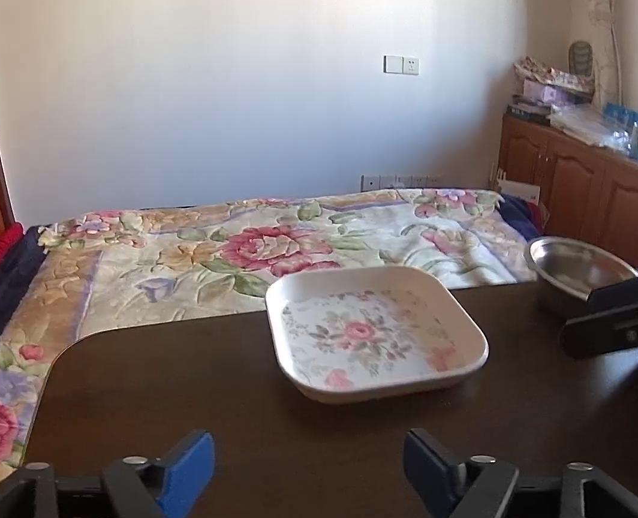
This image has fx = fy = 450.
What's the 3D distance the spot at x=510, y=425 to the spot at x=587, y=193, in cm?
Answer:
It comes to 171.8 cm.
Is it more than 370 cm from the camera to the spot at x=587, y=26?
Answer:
No.
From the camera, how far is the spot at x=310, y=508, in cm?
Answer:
Close to 20.0 cm.
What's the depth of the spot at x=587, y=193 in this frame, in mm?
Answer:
1602 mm.
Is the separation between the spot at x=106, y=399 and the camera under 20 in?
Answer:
Yes.
